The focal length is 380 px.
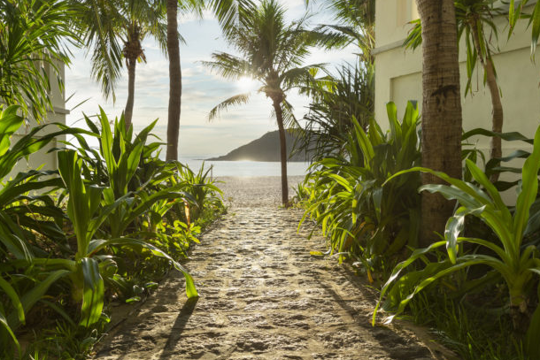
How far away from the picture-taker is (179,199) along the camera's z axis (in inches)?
127

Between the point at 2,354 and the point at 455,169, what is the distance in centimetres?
262

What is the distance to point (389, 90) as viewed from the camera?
5909 millimetres

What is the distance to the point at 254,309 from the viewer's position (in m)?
2.43

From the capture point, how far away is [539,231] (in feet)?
7.25

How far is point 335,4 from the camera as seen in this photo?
12348 mm

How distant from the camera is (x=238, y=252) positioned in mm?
3925

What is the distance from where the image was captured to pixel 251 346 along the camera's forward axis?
194 cm

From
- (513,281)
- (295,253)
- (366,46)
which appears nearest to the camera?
(513,281)

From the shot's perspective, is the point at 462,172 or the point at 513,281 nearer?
the point at 513,281

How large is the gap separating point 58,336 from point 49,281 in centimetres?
33

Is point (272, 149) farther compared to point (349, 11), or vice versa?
point (272, 149)

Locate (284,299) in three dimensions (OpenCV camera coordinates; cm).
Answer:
(10, 80, 260)

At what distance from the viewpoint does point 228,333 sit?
6.82 feet

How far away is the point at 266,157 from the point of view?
7050 centimetres

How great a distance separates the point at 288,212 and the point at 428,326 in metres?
5.26

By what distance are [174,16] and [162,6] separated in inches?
127

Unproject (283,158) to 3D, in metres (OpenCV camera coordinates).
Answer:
(0.37, -0.59, 10.44)

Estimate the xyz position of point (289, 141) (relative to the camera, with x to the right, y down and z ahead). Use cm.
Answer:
(246, -495, 4789)

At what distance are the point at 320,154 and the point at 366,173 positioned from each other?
13.1 feet

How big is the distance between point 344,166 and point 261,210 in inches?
184

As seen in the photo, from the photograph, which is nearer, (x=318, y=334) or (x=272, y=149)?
(x=318, y=334)

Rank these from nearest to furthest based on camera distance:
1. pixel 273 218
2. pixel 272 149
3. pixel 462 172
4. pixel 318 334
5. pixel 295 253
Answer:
1. pixel 318 334
2. pixel 462 172
3. pixel 295 253
4. pixel 273 218
5. pixel 272 149
